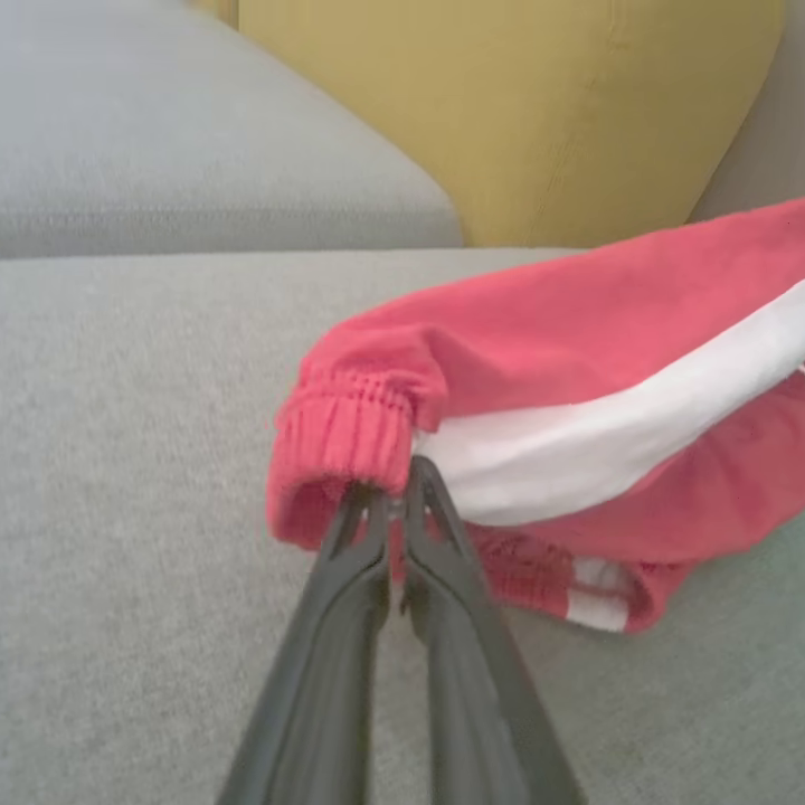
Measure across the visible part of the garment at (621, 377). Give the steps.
Actual size ≈ 11.2 cm
Edge pixels: (590, 252), (674, 589)
Apparent size = √((674 - 590)² + (589 - 252)²) = 347 px
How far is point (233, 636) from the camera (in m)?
0.159
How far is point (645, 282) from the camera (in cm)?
16.8
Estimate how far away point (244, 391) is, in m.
0.237
